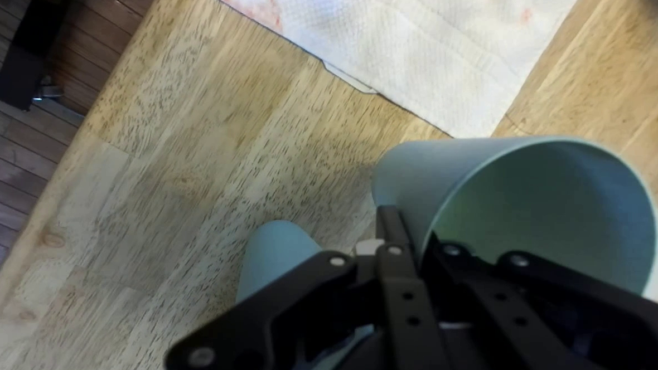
Operator: Which one is more distant from the lens: the spot at pixel 57,220 or the spot at pixel 114,52?
Robot: The spot at pixel 114,52.
Operator: Measure the spot at pixel 322,176 to the spot at pixel 651,16, straight line.
Robot: About 34.6 cm.
Operator: the depth at the spot at pixel 322,176?
Robot: About 35.0 cm.
Operator: How far into the scene is the spot at pixel 188,144, counting from the camera?
Robot: About 31.5 cm.
Operator: Would you say the spot at pixel 651,16 or the spot at pixel 348,341 is farther from the camera?
Robot: The spot at pixel 651,16.
